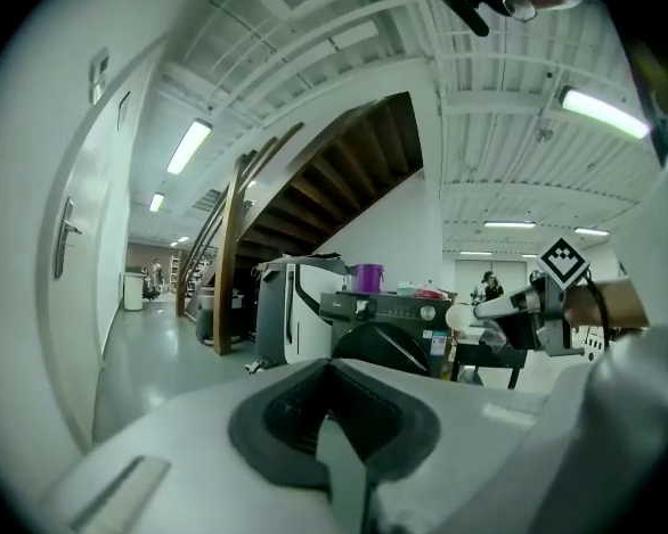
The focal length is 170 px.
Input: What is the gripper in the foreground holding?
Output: It doesn't appear to be holding anything.
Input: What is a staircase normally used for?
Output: Moving between floors.
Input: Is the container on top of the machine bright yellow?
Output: No, it's purple.
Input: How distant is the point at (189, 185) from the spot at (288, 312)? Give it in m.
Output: 3.23 m.
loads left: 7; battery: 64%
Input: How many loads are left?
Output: 7 loads
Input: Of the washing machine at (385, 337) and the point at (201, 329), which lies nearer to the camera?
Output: The washing machine at (385, 337).
